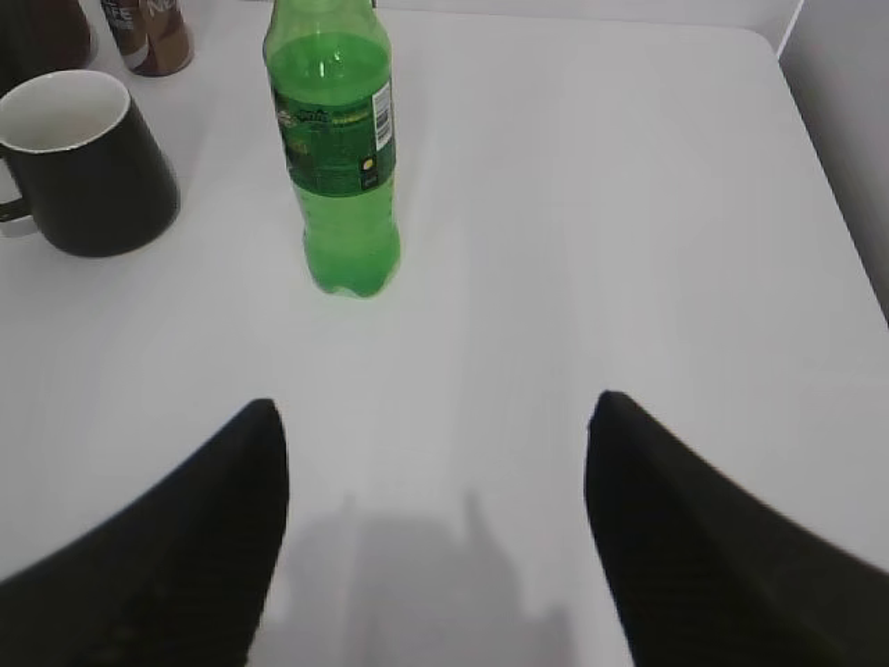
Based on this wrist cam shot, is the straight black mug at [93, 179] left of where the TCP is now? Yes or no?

yes

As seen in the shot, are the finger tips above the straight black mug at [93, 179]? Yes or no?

no

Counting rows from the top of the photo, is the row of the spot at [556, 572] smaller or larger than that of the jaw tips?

larger

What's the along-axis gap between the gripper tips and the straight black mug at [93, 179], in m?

0.284 metres

